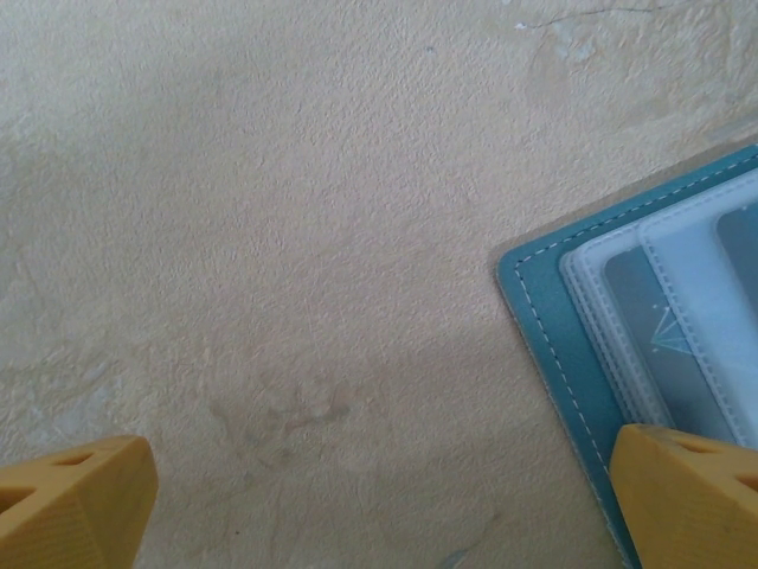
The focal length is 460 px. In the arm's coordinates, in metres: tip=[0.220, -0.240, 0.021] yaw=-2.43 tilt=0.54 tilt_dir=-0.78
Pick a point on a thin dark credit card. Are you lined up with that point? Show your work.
Thin dark credit card: at (661, 346)
Going straight down, the gripper lands at: (379, 441)
Error right in the picture ≈ 0.057 m
Error up in the picture ≈ 0.022 m
Picture right, in the arm's axes = (cos(yaw), sin(yaw)) = (cos(-2.43), sin(-2.43)) = (-0.757, -0.653)
Picture up, in the arm's axes = (-sin(yaw), cos(yaw)) = (0.653, -0.757)
Move = error right · picture right + error up · picture up = 0.057 · (-0.757, -0.653) + 0.022 · (0.653, -0.757) = (-0.029, -0.054) m
Target = tip + move = (0.220, -0.240) + (-0.029, -0.054) = (0.191, -0.294) m
Length of the move = √((-0.029)² + (-0.054)²) = 0.061 m
Lined up (within 0.02 m)? 0.061 ≥ 0.02, so no
